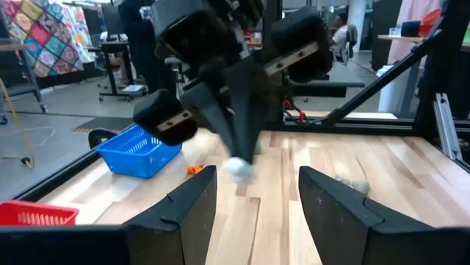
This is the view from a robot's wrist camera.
the red basket seen at (x=20, y=213) offset from fingertips (millimeters; count right and up and forward as positive): [-282, -137, 146]
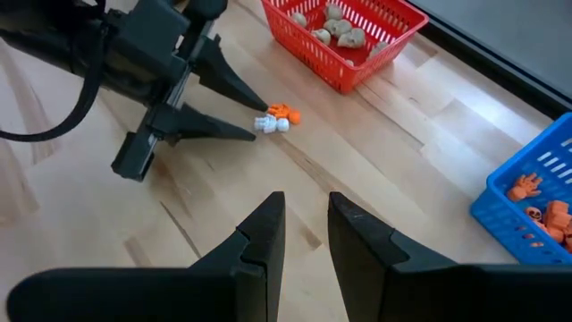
the red basket seen at (x=390, y=21) offset from fingertips (millimeters; positive means right and up and forward): [107, 87, 264]
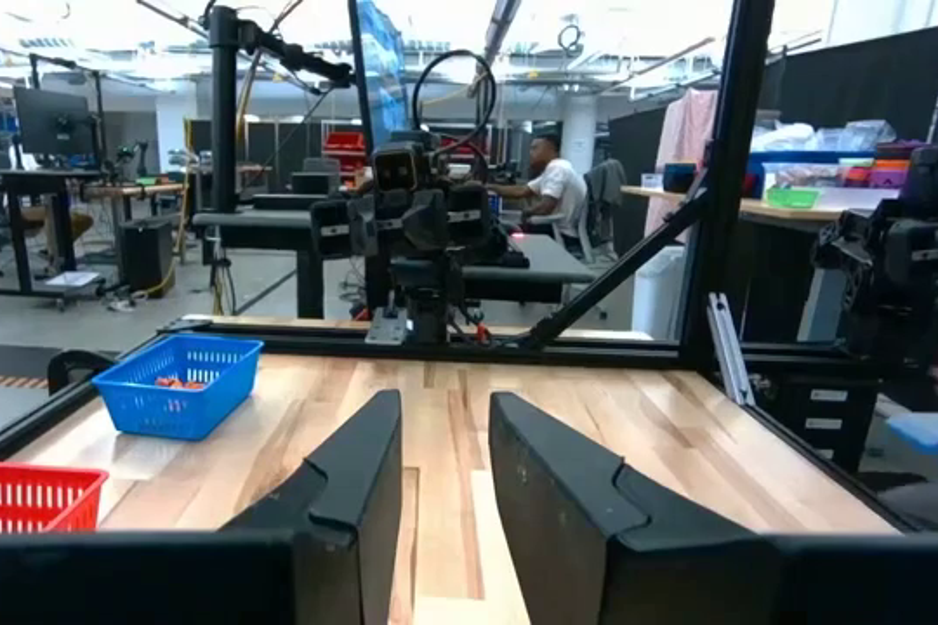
the red basket seen at (x=6, y=497) offset from fingertips (millimeters; use signs: + is right and up and forward): [-268, -182, 208]
